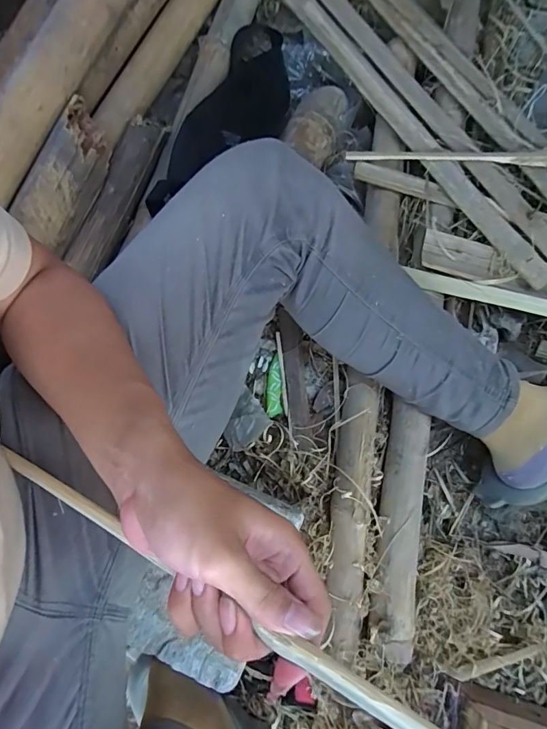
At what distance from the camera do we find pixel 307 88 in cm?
66.9

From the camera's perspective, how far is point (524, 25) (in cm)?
65.1

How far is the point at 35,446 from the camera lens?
1.158 ft

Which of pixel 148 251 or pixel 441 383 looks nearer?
pixel 148 251

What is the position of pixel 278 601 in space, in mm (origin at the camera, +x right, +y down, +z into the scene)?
(3, 117, 205)

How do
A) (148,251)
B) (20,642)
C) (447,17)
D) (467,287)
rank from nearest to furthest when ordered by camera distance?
(20,642) → (148,251) → (467,287) → (447,17)

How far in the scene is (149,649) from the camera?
1.430ft

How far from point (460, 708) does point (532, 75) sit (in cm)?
85.3

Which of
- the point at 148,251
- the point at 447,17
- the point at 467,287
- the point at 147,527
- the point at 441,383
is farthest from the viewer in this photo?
the point at 447,17

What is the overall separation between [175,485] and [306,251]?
0.279 m

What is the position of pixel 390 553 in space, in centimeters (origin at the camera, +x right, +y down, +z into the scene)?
(13.9, 22.7, 49.9)

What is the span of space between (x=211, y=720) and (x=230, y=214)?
506 mm

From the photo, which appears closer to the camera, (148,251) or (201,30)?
(148,251)

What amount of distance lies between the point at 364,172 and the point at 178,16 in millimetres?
341

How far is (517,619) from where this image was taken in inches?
20.20

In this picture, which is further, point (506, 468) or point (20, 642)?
point (506, 468)

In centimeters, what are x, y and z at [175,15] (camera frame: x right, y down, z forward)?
(-13.5, -47.7, 62.1)

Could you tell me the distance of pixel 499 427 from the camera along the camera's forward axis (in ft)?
1.639

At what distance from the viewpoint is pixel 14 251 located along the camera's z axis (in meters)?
0.329

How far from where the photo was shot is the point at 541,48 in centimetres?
65.8

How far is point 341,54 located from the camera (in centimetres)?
61.3

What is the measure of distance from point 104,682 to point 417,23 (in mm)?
830

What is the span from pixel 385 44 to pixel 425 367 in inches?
18.86
